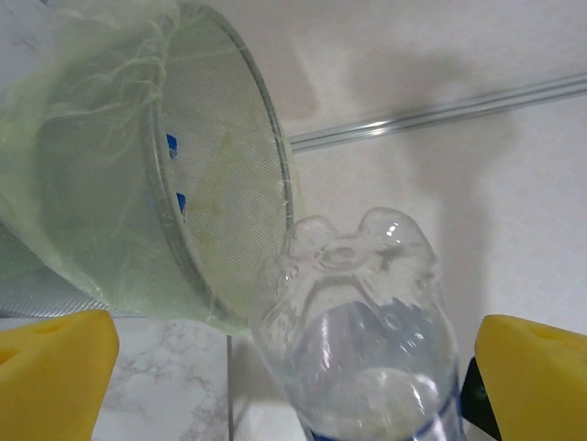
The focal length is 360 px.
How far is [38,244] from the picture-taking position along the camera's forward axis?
219mm

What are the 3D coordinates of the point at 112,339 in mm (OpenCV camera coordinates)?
(-48, 32, 95)

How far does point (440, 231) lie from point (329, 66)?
1.384ft

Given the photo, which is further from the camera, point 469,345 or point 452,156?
point 452,156

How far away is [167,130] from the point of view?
42.1 cm

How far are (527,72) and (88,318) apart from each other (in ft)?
2.917

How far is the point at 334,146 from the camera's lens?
91.9 cm

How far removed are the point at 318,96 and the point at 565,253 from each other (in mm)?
592

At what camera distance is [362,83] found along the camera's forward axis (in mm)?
731

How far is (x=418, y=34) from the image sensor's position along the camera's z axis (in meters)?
0.605

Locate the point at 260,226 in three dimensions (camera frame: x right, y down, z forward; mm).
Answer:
(-38, 9, 422)

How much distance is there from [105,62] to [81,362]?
0.163 metres

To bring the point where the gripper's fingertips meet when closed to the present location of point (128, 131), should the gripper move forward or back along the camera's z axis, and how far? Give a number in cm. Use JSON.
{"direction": "forward", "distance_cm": 9.1}

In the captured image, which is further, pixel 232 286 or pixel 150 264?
pixel 232 286

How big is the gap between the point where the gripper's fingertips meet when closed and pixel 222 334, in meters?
0.755

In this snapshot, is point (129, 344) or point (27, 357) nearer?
point (27, 357)

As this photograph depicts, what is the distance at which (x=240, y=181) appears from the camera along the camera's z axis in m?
0.439

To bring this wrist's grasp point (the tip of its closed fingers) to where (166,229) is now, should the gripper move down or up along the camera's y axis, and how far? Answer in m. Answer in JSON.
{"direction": "up", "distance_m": 0.024}

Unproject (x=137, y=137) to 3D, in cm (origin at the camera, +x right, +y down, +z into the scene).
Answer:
(-8.1, -4.2, 18.6)

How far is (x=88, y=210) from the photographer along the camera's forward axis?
0.658ft

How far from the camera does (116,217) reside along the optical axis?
19.6 centimetres

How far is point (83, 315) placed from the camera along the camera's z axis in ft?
0.282

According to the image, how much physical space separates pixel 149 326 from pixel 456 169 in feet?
2.319

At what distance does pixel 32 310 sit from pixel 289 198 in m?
0.271

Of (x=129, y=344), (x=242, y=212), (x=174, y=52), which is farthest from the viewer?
(x=129, y=344)

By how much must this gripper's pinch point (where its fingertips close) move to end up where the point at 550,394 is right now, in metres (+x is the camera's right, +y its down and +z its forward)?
(0.049, 0.004, -0.027)

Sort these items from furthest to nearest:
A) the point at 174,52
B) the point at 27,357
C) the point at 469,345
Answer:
the point at 469,345, the point at 174,52, the point at 27,357
